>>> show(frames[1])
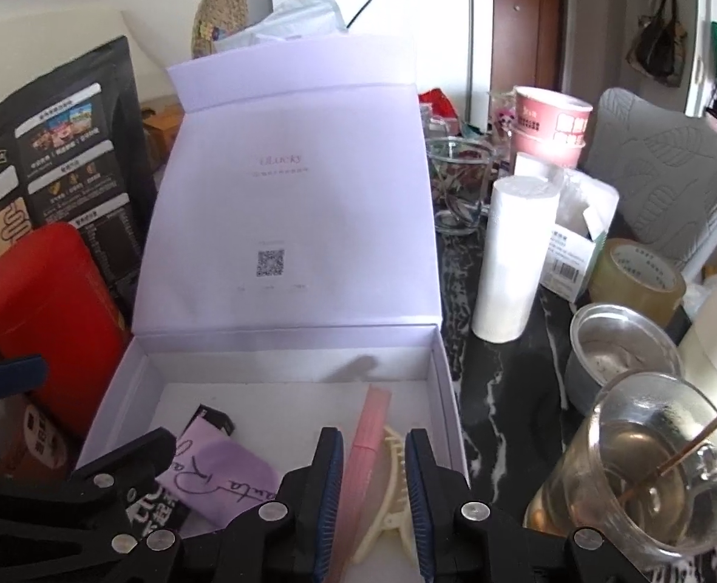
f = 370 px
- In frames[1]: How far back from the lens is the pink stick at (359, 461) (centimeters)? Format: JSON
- {"value_cm": 19.0}
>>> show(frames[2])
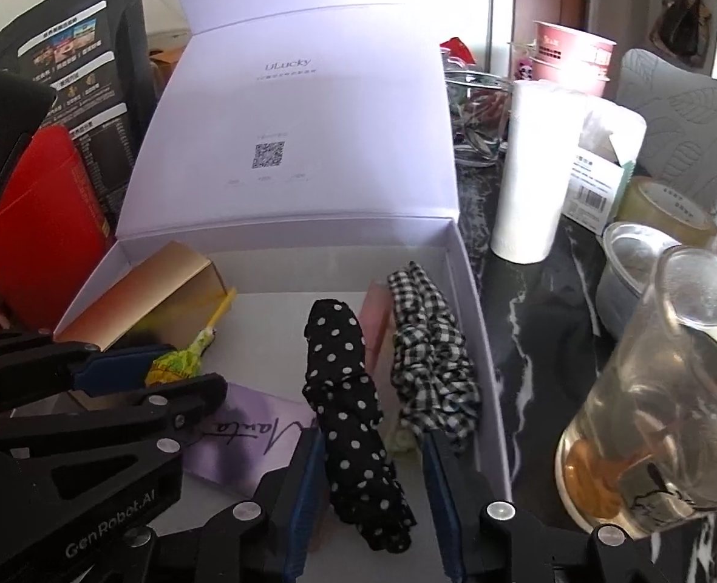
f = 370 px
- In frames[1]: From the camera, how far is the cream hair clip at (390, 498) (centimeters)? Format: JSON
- {"value_cm": 17.7}
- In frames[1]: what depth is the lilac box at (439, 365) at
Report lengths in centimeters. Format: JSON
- {"value_cm": 21.8}
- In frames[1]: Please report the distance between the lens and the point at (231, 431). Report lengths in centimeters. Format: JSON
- {"value_cm": 23.4}
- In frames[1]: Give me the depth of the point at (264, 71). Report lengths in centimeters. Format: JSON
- {"value_cm": 28.9}
